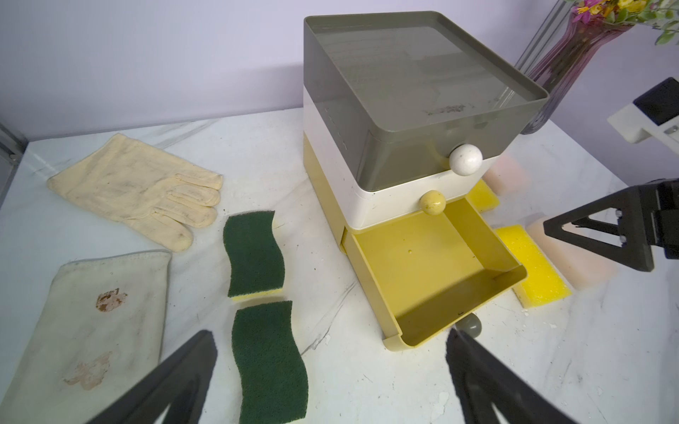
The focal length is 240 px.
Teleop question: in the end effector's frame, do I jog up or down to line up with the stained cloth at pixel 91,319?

Down

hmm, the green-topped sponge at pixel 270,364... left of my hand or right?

Left

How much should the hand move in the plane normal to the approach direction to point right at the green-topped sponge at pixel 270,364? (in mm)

Left: 69 millimeters, down: 172 millimeters

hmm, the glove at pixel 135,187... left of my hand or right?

Left

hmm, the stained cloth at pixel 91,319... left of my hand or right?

Left

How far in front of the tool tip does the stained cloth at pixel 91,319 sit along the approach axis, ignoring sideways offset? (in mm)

131 millimeters

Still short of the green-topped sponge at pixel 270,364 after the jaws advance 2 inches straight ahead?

Yes

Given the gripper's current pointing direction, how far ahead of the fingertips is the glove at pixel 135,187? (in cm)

28.8 centimeters

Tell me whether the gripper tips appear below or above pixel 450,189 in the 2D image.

Below

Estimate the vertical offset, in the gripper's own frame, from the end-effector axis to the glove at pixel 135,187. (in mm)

Down: 55 millimeters

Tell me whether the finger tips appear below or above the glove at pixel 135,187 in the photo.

Below

